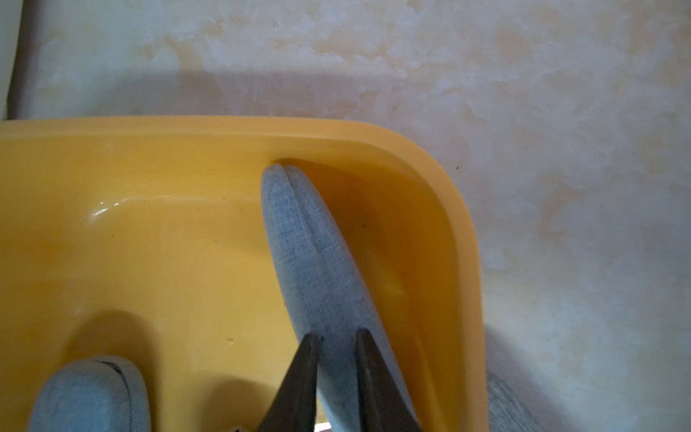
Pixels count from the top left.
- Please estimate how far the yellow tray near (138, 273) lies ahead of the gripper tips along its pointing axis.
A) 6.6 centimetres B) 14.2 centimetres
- A
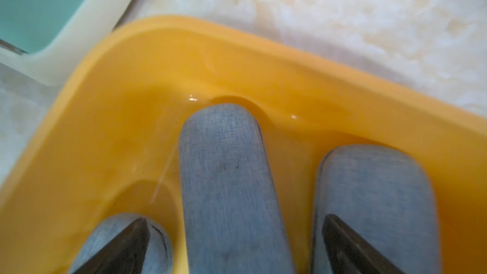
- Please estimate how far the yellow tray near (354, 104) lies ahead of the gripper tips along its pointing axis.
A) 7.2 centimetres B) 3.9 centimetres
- B
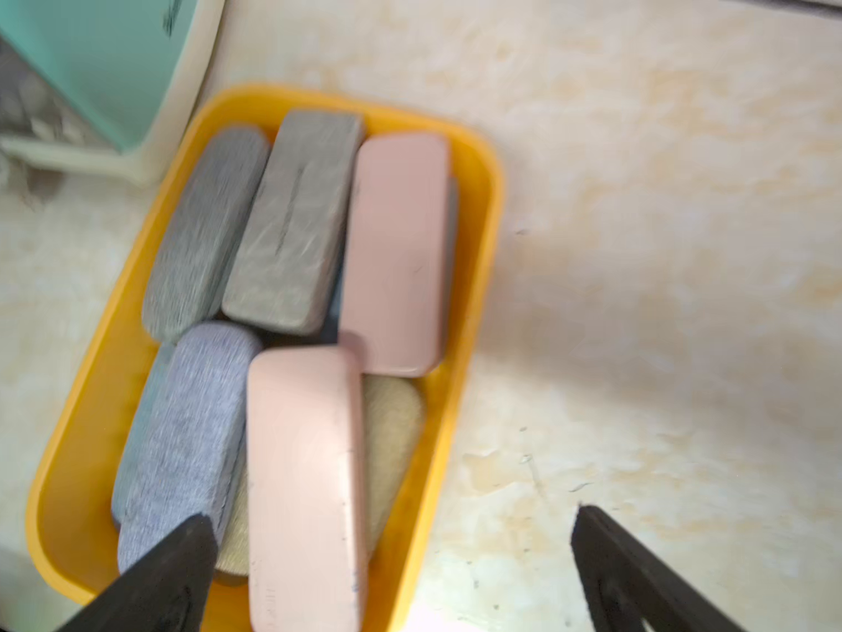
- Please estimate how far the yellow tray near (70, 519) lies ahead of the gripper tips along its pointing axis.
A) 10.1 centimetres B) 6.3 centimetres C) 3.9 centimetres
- A
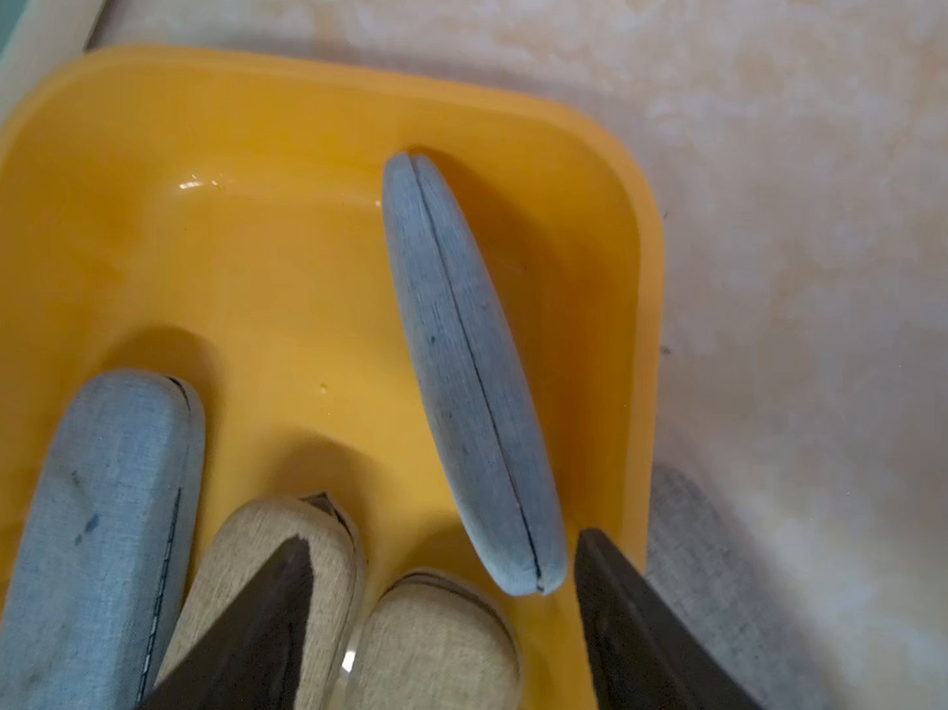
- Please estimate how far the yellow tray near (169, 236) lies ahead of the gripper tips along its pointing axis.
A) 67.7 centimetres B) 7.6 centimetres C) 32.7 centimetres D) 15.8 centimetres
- D
